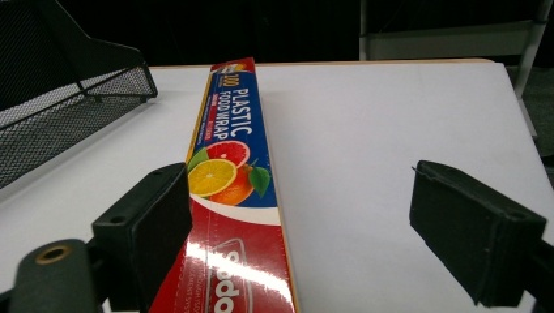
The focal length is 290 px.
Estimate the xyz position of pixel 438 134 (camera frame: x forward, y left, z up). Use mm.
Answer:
(256, -147, 19)

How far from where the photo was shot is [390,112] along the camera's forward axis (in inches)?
11.70

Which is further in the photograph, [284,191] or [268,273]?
[284,191]

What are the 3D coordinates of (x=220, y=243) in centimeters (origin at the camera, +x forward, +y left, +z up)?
(11.5, 2.3, -3.5)

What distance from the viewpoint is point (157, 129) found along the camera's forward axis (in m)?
0.349

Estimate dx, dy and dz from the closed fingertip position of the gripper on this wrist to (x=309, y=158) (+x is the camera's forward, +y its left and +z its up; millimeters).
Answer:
(141, -20, 5)

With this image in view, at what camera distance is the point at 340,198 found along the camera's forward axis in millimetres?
209

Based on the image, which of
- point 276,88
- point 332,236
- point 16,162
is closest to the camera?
point 332,236

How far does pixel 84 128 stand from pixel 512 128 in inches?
17.55

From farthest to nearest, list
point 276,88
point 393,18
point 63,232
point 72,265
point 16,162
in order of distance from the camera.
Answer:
1. point 393,18
2. point 276,88
3. point 16,162
4. point 63,232
5. point 72,265

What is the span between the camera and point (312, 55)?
5.405 ft

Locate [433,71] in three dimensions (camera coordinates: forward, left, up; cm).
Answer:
(36.9, -20.4, 11.1)

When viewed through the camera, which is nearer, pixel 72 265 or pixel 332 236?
pixel 72 265

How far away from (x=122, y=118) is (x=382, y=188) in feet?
1.172

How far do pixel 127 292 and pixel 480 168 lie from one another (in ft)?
0.798

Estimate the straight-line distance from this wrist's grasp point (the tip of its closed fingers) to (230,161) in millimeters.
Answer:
61

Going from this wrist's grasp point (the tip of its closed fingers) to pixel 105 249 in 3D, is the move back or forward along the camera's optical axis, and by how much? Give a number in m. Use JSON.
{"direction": "back", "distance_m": 0.051}

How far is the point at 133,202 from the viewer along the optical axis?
69 millimetres

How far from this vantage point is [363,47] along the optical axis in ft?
5.226

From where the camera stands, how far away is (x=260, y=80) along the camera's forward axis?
0.438 meters

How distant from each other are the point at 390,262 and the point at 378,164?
0.091 m

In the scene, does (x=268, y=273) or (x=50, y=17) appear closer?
(x=268, y=273)

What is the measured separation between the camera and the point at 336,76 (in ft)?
1.315

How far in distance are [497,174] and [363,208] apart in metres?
0.105

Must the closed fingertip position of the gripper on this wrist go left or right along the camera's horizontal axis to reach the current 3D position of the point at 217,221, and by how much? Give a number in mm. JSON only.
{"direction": "left", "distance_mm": 35}

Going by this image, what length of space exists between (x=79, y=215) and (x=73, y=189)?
0.046m

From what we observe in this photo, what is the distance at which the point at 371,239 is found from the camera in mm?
177
